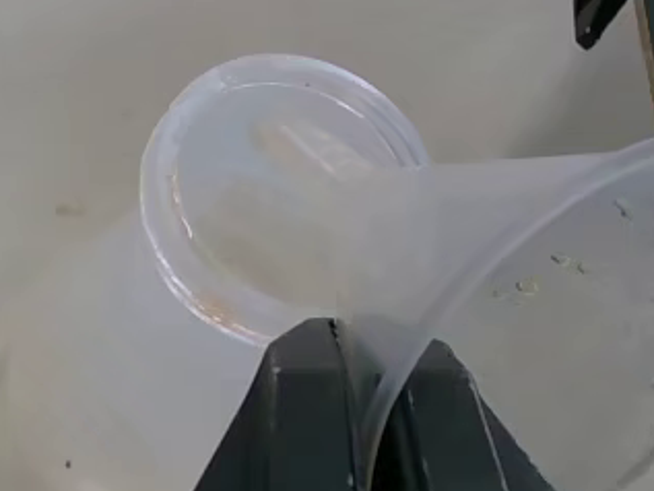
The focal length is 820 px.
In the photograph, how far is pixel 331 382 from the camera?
0.072 m

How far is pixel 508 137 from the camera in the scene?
0.983ft

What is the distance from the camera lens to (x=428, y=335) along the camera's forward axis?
0.077 m

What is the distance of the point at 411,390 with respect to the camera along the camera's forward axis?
73 mm

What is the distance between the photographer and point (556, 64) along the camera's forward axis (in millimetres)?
314

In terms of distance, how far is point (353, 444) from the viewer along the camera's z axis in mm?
66
